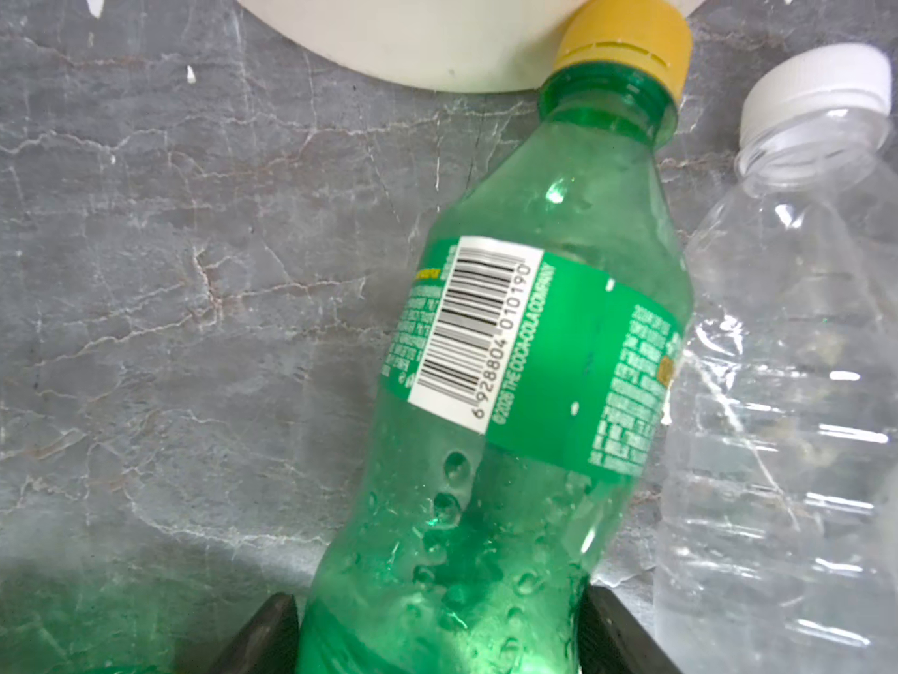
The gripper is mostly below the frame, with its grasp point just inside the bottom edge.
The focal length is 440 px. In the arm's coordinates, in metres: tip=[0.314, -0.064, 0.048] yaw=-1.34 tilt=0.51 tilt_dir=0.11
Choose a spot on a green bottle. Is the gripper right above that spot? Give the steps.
Green bottle: pixel (526, 353)
Spot straight below the gripper: (437, 624)
Gap right in the picture ~ 0.013 m
Gap up in the picture ~ 0.052 m
Picture right, in the arm's axes = (cos(yaw), sin(yaw)) = (cos(-1.34), sin(-1.34)) = (0.229, -0.973)
Picture up, in the arm's axes = (-sin(yaw), cos(yaw)) = (0.973, 0.229)
Move = gap right * picture right + gap up * picture up = 0.013 * (0.229, -0.973) + 0.052 * (0.973, 0.229) = (0.054, -0.001) m
New position = tip + move = (0.314, -0.064) + (0.054, -0.001) = (0.368, -0.065) m
Length of the move = sqrt(0.054**2 + (-0.001)**2) = 0.054 m
Lined up (within 0.02 m)? 0.054 >= 0.02, so no
